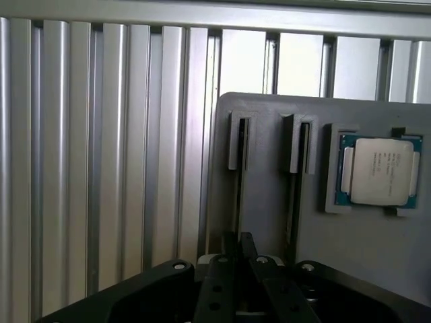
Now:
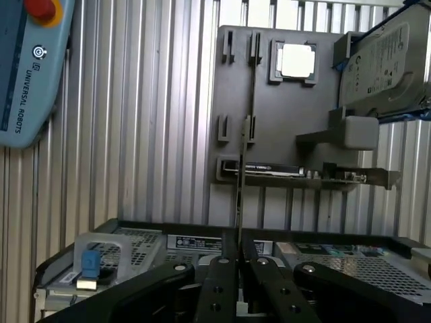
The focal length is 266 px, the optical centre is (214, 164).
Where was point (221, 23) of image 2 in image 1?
[224, 84]
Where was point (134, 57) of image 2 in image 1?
[51, 155]
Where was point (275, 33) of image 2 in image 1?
[332, 108]
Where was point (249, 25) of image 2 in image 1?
[281, 90]
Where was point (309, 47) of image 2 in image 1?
[409, 143]
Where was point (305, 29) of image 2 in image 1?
[391, 95]
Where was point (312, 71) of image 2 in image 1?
[412, 192]
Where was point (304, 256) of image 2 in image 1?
out of view
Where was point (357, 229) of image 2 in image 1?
out of view
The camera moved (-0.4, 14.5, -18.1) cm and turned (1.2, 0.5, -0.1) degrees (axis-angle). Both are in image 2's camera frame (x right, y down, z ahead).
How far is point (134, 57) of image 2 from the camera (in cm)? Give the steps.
In image 1: (51, 155)
Lens distortion: small
Without the rotation = (51, 155) rotated by (-1.2, -0.5, 0.1) degrees = (48, 160)
Disparity in y = 160 − 57 = 103 px
Pixels from centre = 160 − 164 = -4 px
Depth = (focal length × move down − pixels from centre × move ahead) ÷ disparity = (266 × 14.5 − (-4) × (-18.1)) ÷ 103 = (3857 − 72.4) ÷ 103 = 3784.6 ÷ 103 = 36.7 cm
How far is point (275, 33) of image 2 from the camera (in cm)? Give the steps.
In image 1: (332, 108)
Lens distortion: small
Without the rotation = (332, 108) rotated by (-1.2, -0.5, 0.1) degrees = (329, 114)
Disparity in y = 114 − 33 = 81 px
Pixels from centre = 114 − 164 = -50 px
Depth = (focal length × move down − pixels from centre × move ahead) ÷ disparity = (266 × 14.5 − (-50) × (-18.1)) ÷ 81 = (3857 − 905) ÷ 81 = 2952 ÷ 81 = 36.4 cm
